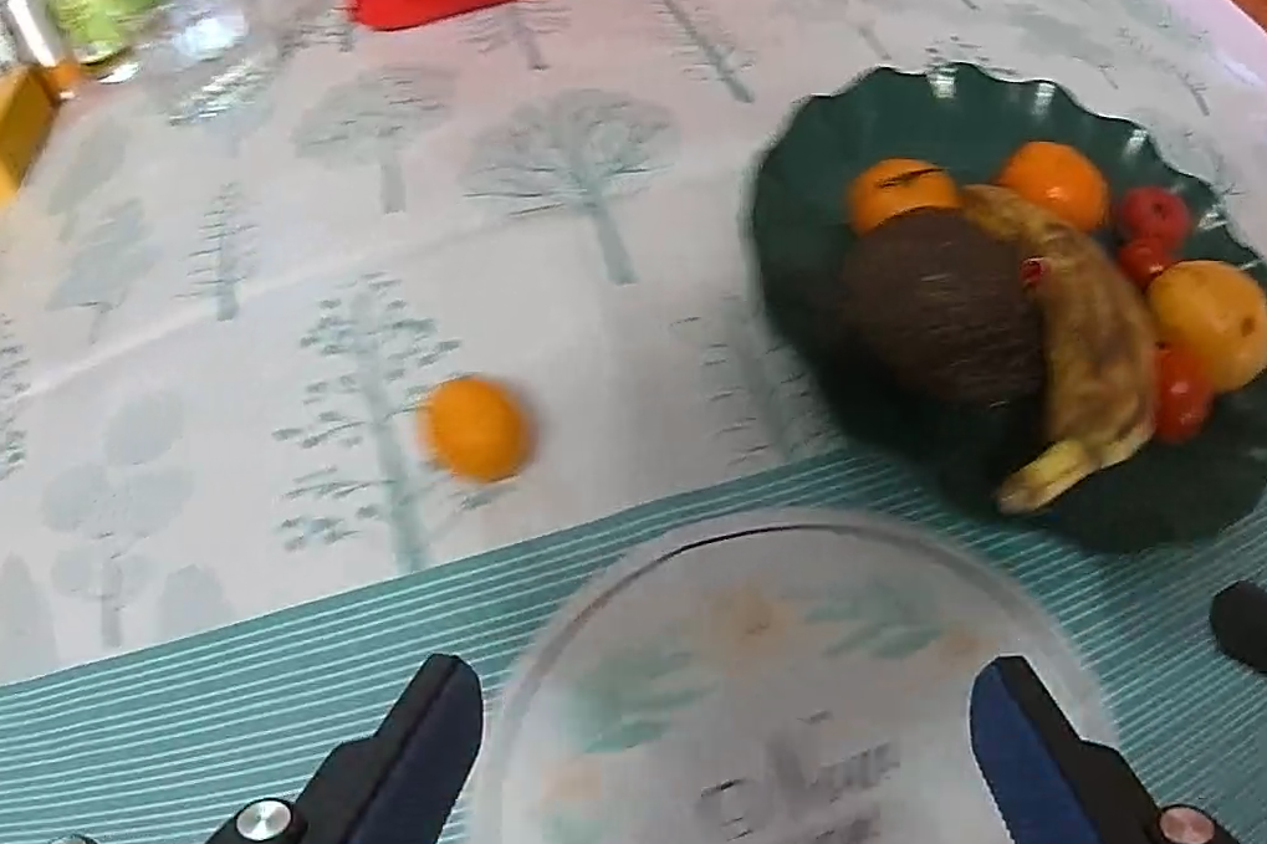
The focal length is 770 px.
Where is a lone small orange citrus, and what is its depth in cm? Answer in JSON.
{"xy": [476, 429], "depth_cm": 22.4}
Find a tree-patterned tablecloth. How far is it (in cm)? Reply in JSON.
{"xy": [225, 224], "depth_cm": 29.0}
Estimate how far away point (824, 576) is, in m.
0.237
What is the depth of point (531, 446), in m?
0.250
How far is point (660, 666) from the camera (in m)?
0.221
